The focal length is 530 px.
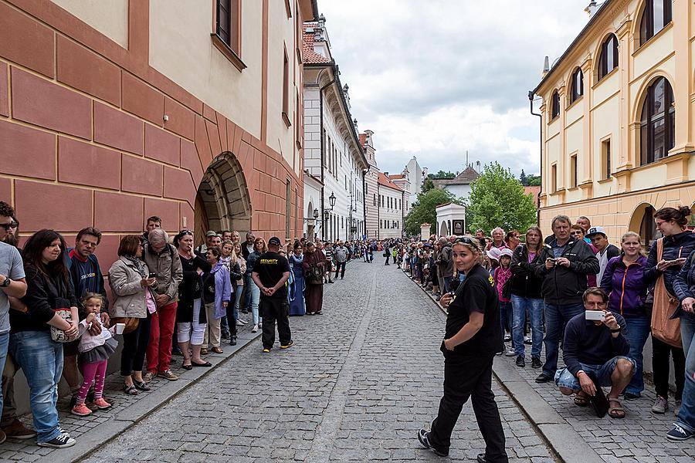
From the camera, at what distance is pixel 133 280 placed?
596 centimetres

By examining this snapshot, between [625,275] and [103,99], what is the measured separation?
6538 mm

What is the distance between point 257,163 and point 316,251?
8.67ft

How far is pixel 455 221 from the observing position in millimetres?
38594

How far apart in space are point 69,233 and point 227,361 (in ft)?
9.82

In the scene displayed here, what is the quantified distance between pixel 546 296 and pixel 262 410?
3.67 m

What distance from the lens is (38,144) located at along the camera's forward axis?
546cm

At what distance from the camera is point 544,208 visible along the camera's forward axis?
3014 cm

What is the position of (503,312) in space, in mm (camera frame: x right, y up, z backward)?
(2561, -1322, -8625)

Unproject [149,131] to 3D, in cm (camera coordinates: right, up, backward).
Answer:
(-291, 147, -774)

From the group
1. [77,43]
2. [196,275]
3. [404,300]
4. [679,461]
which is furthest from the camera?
[404,300]

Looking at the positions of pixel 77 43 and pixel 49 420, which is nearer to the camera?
pixel 49 420

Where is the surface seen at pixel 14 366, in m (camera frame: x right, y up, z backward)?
(-2.90, -1.18, -4.59)

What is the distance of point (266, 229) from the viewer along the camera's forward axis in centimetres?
1424

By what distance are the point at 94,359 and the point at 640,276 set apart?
19.1 feet

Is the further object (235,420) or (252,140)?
(252,140)

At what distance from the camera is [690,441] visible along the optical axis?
4512 millimetres

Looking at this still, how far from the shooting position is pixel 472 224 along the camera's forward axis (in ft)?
157

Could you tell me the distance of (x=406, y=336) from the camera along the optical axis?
9.80 meters

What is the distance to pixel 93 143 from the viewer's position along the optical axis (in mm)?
6379

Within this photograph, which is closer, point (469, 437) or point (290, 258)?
point (469, 437)

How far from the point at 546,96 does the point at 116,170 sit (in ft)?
94.0

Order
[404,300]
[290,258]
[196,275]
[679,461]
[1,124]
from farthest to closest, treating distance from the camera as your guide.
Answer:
[404,300], [290,258], [196,275], [1,124], [679,461]
